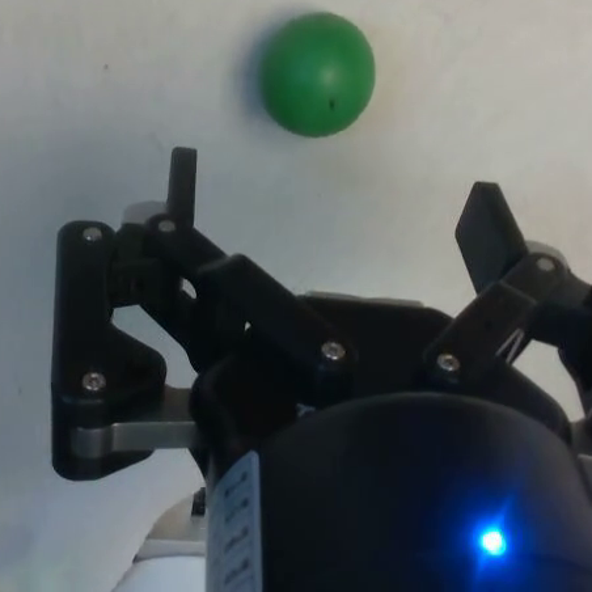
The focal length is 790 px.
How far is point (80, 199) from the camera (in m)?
0.353
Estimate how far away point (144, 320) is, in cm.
40.1
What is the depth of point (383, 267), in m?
0.373
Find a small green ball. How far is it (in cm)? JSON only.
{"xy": [317, 64], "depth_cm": 27.7}
